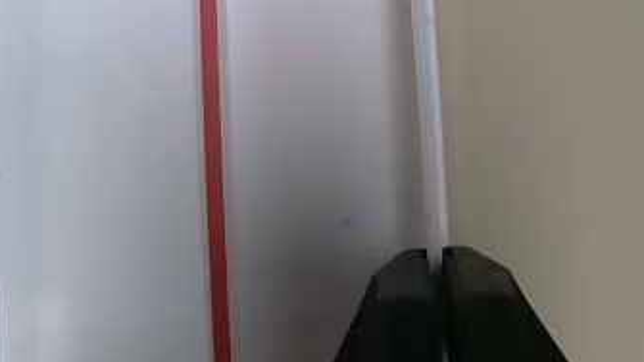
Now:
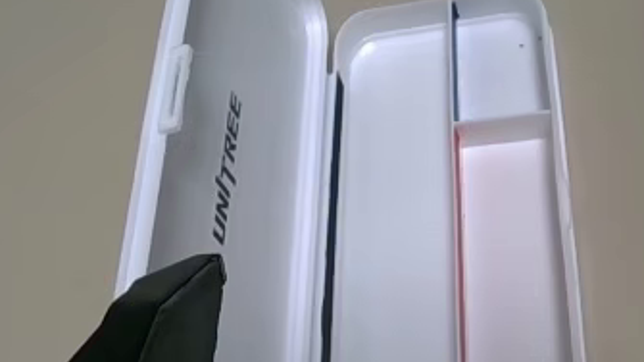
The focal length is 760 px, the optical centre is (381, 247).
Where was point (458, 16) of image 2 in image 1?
out of view
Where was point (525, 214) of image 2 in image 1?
out of view
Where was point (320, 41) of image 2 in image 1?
out of view
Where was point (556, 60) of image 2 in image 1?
out of view
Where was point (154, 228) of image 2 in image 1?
out of view
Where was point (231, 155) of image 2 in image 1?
out of view
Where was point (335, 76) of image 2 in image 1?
out of view
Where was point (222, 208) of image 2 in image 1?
out of view
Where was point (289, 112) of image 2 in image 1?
out of view
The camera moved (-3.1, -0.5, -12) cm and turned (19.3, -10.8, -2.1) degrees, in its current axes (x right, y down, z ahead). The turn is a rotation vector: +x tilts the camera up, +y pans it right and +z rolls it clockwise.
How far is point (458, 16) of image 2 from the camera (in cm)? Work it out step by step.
Match in image 1: out of view, so can't triangulate
Depth by eye ≈ 31.5 cm
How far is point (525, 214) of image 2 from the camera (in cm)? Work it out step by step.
Match in image 1: out of view, so can't triangulate
Depth by eye ≈ 27.2 cm
